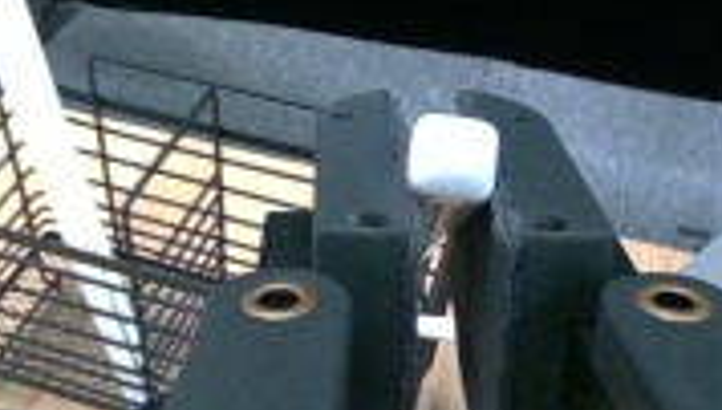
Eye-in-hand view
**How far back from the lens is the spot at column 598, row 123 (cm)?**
160.3 cm

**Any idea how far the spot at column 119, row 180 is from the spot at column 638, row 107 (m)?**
1.314 m

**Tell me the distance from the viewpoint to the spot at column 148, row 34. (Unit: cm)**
171.3 cm

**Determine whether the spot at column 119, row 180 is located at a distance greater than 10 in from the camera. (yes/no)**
yes

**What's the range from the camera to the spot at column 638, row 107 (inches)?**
64.7 in

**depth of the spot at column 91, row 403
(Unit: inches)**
16.1 in

